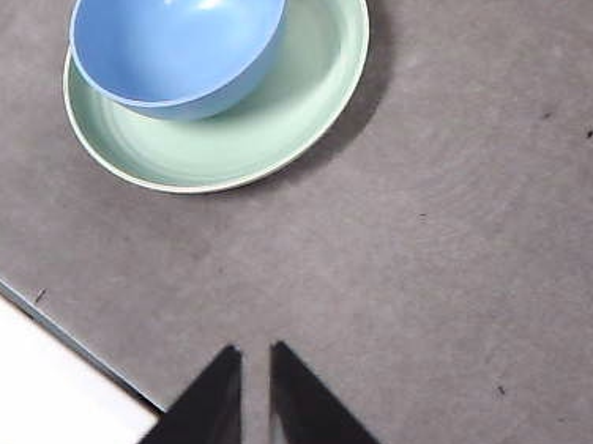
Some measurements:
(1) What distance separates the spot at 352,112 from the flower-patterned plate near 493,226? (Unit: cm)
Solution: I don't see a flower-patterned plate.
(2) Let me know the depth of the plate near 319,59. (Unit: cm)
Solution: About 44.4 centimeters
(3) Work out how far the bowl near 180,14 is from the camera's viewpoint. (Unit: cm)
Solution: About 46.4 centimeters
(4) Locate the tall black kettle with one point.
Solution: I can't find the tall black kettle in this picture.
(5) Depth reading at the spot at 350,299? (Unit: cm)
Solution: About 38.8 centimeters
